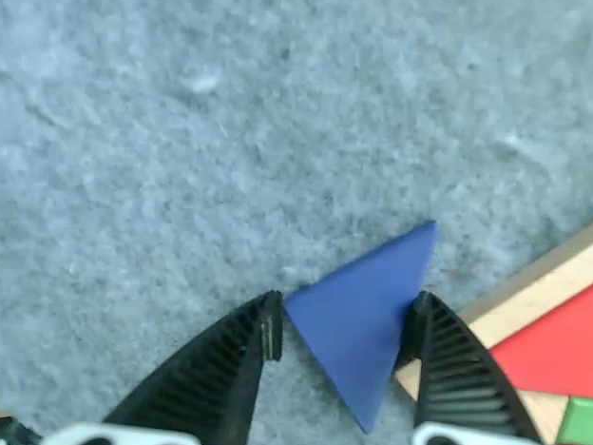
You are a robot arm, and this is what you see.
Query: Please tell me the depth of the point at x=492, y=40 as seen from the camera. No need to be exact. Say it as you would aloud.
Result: Ten centimetres.
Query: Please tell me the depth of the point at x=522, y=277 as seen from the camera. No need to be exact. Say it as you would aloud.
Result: Eleven centimetres.
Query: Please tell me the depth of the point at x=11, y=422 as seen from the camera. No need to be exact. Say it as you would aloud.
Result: Fourteen centimetres.
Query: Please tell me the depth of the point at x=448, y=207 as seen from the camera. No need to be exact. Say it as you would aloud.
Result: Eleven centimetres.
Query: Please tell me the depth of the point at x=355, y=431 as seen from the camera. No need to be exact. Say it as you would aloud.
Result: Fourteen centimetres.
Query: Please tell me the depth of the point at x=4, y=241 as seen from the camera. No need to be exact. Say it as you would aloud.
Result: Thirteen centimetres.
